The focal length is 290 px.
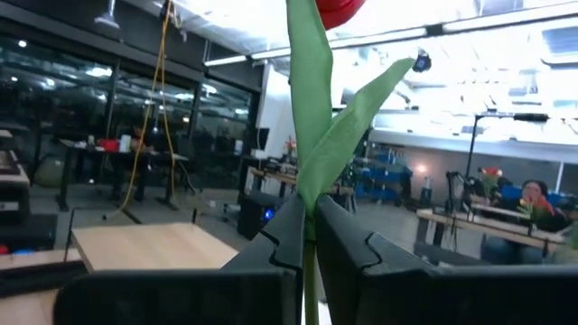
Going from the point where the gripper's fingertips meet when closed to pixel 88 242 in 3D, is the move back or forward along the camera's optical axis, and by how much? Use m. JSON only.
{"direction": "forward", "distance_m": 0.290}

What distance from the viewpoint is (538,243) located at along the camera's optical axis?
199.9 centimetres

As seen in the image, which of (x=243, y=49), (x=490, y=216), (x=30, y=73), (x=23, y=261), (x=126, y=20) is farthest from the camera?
(x=243, y=49)

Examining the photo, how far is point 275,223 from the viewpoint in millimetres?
81

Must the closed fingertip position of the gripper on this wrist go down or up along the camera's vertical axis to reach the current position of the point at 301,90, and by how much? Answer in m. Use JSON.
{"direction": "up", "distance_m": 0.045}

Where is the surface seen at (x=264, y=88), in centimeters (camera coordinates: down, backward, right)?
(-128.5, -532.5, -42.0)

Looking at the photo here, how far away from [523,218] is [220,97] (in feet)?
14.09

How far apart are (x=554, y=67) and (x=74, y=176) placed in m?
5.92

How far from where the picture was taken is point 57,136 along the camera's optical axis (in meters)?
3.73

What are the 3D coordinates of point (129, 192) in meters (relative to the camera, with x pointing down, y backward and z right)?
(0.432, -3.830, -2.069)

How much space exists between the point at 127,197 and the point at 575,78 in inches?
221.70

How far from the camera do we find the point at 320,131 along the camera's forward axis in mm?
109

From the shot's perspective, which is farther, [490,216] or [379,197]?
[379,197]

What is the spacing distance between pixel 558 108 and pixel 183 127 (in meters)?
5.30

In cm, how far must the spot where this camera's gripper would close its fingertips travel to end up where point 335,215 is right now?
2.4

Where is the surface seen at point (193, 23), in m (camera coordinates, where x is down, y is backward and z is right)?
(-2.071, -4.447, -1.426)

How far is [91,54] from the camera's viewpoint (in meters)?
3.90

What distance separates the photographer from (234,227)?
3.67 m

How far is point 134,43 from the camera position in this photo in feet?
13.78

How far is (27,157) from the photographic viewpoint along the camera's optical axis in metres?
3.55

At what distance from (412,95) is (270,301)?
5.14 m

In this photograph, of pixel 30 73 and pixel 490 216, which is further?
pixel 30 73

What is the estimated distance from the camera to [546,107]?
154.13 inches

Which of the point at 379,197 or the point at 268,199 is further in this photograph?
the point at 379,197

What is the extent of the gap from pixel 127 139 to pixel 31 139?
3.868 ft

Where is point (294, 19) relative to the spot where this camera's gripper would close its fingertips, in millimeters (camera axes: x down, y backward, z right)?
(-75, -8, -8)

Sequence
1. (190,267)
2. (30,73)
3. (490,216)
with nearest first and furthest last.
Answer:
(190,267)
(490,216)
(30,73)
